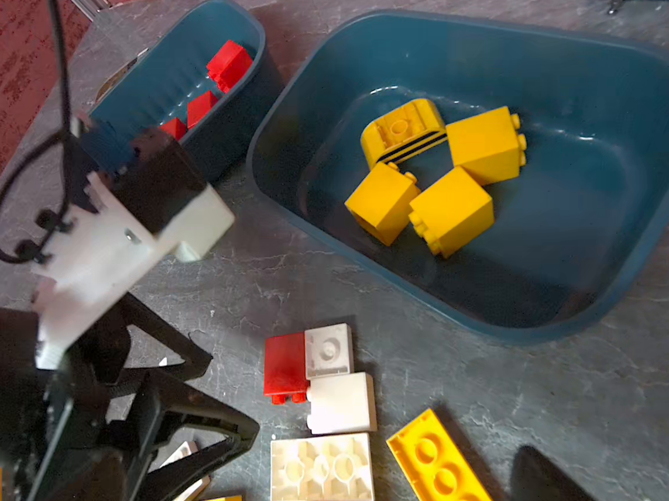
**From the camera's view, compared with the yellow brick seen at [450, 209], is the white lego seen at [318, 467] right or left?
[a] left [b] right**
[a] left

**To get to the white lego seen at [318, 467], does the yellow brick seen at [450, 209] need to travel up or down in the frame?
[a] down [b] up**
[a] down

